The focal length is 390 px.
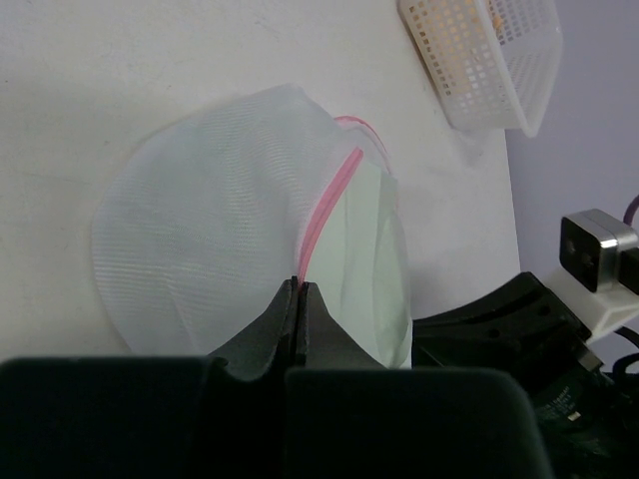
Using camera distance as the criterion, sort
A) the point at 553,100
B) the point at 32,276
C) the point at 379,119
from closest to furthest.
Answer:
the point at 32,276, the point at 379,119, the point at 553,100

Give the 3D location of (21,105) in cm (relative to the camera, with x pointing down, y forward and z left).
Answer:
(-7.3, 20.6, 15.8)

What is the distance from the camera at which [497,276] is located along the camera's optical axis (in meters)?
0.63

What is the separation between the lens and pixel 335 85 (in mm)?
390

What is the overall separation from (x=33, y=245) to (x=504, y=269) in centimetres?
65.2

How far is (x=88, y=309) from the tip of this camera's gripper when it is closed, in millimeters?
144

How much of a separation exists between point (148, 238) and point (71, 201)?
46 mm

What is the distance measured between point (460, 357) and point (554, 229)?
578mm

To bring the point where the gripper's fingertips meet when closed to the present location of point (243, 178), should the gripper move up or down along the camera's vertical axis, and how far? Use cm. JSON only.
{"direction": "up", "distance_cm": 6.3}

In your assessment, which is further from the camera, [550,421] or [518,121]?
[518,121]

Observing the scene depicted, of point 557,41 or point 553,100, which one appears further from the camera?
point 553,100

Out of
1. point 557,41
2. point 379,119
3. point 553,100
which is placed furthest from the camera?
point 553,100

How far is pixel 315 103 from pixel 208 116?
0.336ft

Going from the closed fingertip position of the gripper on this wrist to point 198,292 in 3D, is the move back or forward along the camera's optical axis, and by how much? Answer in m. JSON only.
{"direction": "forward", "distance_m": 0.102}

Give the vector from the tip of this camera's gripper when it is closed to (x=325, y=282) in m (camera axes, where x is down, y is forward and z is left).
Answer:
(0.004, 0.061, -0.010)

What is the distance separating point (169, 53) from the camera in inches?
10.55

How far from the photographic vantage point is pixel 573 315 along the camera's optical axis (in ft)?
0.80

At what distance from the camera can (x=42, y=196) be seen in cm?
20.9

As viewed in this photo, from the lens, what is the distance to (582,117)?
0.67 metres

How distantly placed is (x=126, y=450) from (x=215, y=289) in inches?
9.08

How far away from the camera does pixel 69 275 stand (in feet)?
0.70

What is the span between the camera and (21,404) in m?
0.03

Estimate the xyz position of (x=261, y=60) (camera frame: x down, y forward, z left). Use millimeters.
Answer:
(-152, 325, 48)

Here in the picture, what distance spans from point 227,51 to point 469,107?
346 millimetres

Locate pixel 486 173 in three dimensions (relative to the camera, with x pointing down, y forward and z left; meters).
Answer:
(-0.114, 0.641, -0.278)

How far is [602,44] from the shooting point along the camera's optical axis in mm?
650
